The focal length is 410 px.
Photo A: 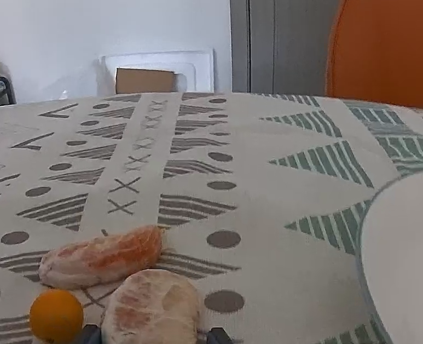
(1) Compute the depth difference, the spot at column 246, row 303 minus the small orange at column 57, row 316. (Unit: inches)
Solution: 1.1 in
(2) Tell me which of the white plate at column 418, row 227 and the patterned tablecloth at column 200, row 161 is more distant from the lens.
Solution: the patterned tablecloth
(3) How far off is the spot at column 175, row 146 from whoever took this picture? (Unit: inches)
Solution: 12.9 in
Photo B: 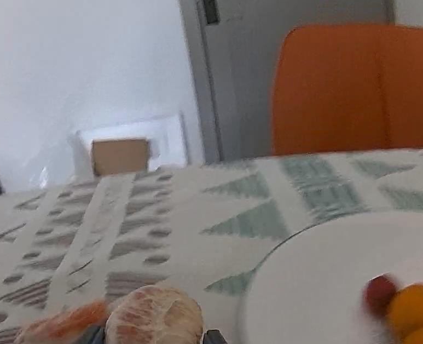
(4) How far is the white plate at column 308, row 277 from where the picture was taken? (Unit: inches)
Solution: 9.7 in
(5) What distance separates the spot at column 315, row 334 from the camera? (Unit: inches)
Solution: 8.5 in
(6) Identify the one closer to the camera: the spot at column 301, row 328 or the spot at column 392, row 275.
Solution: the spot at column 301, row 328
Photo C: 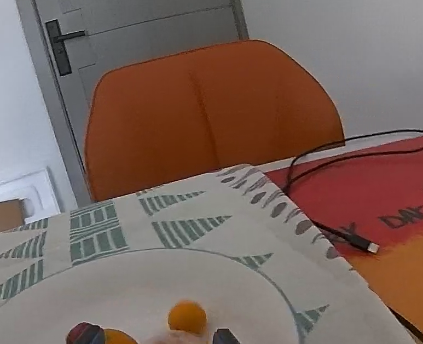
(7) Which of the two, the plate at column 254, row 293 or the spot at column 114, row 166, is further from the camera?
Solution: the spot at column 114, row 166
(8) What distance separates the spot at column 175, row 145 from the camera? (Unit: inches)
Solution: 29.3 in
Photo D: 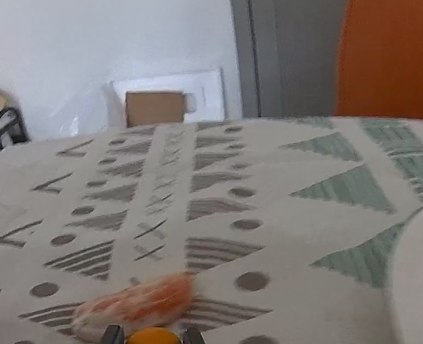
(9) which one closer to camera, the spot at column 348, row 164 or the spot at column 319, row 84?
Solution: the spot at column 348, row 164
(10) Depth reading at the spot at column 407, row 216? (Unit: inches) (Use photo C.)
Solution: 13.6 in
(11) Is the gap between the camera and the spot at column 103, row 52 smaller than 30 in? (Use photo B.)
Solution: no
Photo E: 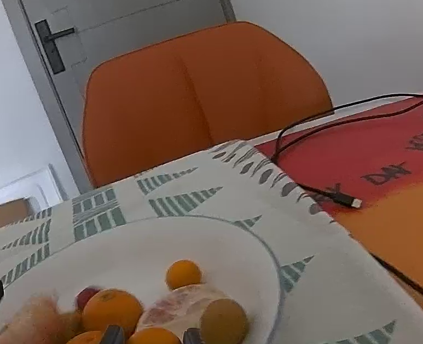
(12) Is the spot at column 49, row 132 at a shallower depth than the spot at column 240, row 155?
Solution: no
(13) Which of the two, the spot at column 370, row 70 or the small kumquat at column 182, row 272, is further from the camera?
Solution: the spot at column 370, row 70
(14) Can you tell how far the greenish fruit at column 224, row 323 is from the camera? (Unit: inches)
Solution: 7.8 in
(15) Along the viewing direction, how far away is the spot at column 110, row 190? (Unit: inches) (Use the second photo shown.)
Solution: 18.9 in
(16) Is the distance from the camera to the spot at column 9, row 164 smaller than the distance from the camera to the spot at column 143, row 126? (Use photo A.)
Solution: yes
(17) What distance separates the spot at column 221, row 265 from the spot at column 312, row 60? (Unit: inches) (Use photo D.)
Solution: 57.4 in
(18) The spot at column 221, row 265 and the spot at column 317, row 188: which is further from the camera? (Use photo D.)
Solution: the spot at column 317, row 188
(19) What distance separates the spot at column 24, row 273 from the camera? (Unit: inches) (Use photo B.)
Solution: 12.4 in
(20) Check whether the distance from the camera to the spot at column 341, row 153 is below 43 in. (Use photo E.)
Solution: yes
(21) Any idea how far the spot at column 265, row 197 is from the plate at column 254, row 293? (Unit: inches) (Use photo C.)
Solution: 7.1 in
